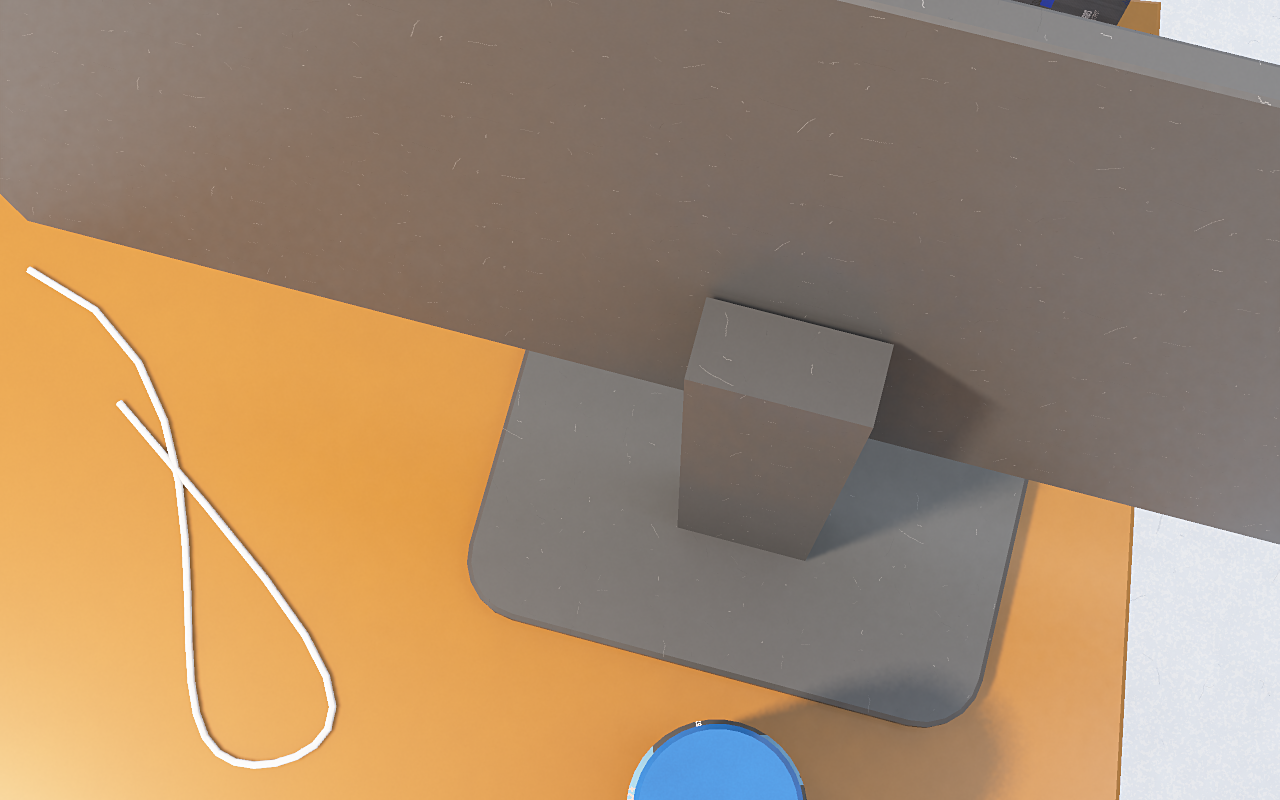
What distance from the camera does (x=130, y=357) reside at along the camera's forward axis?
2.769 ft

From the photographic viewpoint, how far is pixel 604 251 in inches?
21.56

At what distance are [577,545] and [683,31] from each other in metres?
0.45

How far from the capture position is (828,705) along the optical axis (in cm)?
81.0

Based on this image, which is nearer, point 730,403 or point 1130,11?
point 730,403

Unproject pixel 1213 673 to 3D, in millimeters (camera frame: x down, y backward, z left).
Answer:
(239, -1709, -501)

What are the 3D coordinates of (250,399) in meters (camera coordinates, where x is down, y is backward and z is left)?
(0.000, -0.842, 0.168)

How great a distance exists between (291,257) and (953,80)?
0.33 meters

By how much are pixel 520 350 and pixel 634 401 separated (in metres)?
0.06

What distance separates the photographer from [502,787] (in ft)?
2.64

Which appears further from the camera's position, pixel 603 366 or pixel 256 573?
pixel 256 573

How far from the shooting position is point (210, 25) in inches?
17.88

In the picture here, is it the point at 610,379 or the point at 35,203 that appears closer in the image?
the point at 35,203

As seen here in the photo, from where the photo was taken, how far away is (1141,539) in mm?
1735

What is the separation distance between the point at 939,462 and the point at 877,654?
85 mm

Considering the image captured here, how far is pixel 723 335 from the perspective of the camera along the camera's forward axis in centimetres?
55.7

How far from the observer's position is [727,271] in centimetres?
53.5

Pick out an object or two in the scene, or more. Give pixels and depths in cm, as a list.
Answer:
- monitor [763, 208]: 47.6 cm
